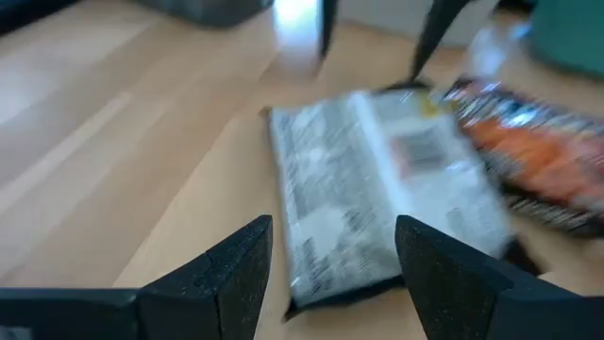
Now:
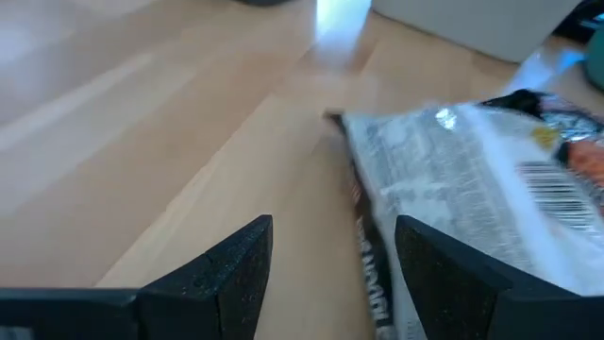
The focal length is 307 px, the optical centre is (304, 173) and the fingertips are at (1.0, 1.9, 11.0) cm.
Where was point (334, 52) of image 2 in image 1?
[294, 60]
